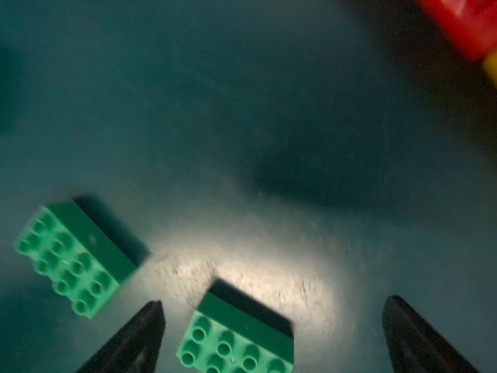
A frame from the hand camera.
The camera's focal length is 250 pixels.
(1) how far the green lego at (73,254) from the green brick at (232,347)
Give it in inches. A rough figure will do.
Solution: 4 in
